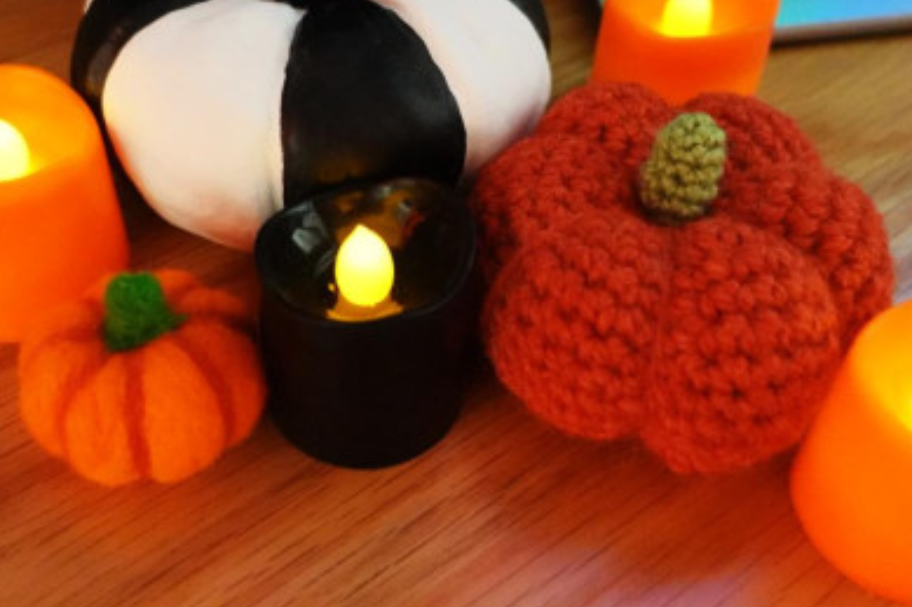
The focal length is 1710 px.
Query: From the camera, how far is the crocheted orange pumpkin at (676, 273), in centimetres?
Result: Looks like 27.8 centimetres.
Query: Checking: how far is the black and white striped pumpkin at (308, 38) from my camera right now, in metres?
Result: Estimated at 0.300 metres.
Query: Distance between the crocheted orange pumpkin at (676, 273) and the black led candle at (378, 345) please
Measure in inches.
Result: Roughly 2.0 inches.
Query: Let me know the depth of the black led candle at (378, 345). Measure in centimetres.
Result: Close to 27.6 centimetres.
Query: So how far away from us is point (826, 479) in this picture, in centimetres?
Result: Roughly 28.2 centimetres from the viewpoint.
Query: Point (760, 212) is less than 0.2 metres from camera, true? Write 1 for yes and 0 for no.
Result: 0
